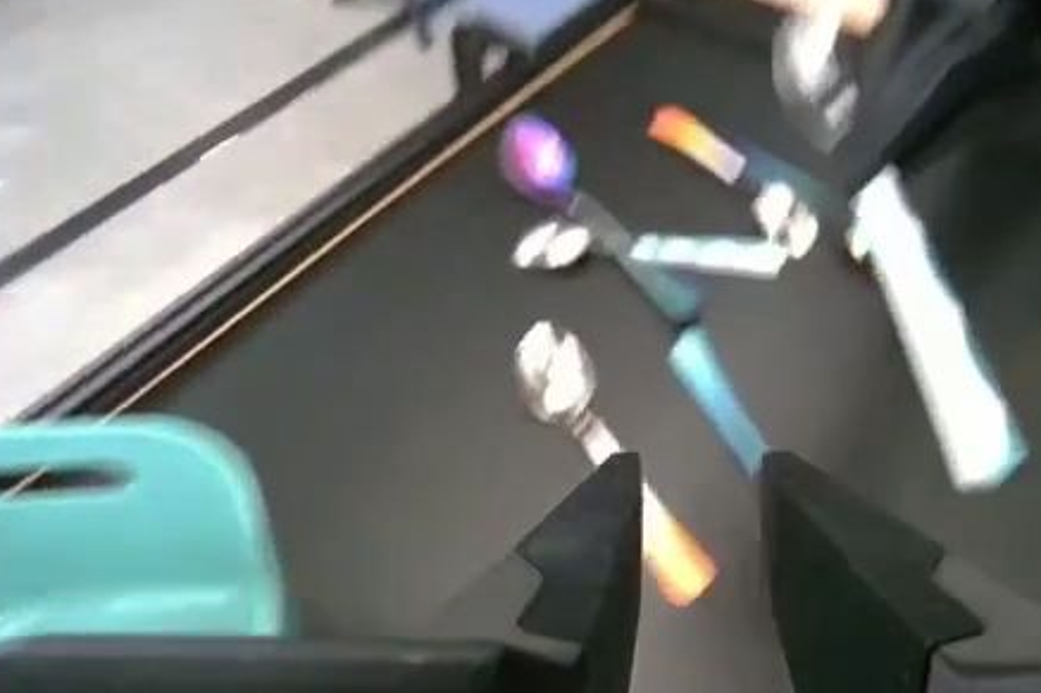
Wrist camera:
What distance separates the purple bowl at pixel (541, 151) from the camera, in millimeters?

It's roughly 534 millimeters from the lens.

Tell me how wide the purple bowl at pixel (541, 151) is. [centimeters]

About 5.4 centimeters, judging by the image.

